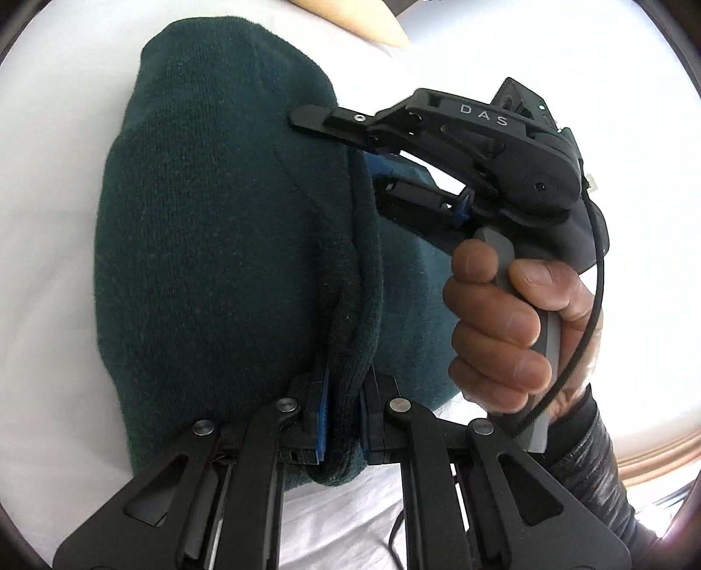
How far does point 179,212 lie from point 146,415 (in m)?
0.077

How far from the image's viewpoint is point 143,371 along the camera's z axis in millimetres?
74

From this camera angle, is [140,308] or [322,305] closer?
[140,308]

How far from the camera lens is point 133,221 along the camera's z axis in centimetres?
7.5

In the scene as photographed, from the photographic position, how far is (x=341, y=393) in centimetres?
9.6

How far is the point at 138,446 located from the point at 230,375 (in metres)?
0.053

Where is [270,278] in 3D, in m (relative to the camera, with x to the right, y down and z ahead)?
(-0.028, -0.003, 0.103)

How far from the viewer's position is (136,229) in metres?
0.076

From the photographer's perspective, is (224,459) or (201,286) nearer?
(224,459)

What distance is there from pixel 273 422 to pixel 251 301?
0.150ft

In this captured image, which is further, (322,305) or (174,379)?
(322,305)

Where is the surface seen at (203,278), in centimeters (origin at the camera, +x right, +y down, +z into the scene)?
(-4.9, -0.3, 8.7)

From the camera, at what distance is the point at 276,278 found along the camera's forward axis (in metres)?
0.105

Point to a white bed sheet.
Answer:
(52,175)

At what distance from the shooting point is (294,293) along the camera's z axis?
0.360 feet

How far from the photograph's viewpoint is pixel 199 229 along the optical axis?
0.087 meters

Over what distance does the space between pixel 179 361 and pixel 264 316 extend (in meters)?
0.038

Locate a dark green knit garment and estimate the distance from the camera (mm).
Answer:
(228, 245), 94 mm

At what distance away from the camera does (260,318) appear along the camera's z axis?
10.0 centimetres
